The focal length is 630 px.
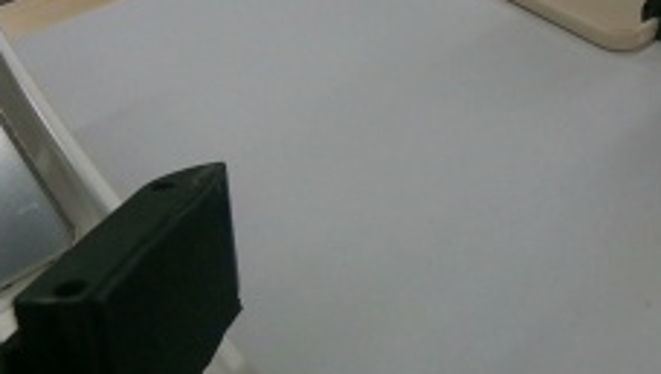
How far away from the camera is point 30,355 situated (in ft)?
0.230

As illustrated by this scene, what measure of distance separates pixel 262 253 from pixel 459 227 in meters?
0.078

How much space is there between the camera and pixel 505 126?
0.943 ft

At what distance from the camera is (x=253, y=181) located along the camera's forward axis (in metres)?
0.283

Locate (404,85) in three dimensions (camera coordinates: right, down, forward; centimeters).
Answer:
(3.8, -5.2, 31.9)

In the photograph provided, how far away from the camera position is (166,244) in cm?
8.1

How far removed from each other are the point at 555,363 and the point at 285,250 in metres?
0.109

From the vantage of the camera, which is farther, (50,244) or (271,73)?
(271,73)

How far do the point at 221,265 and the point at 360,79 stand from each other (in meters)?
0.243

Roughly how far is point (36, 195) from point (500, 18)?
0.251 m

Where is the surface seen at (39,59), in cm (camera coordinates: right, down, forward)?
(-15.9, -7.2, 37.6)

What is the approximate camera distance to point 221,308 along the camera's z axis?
0.096 m

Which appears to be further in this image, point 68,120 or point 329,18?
point 329,18

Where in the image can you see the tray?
(53, 158)

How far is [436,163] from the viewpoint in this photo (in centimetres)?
27.6

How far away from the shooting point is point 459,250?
0.790 feet

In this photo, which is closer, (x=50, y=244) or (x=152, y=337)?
(x=152, y=337)

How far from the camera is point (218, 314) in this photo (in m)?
0.096
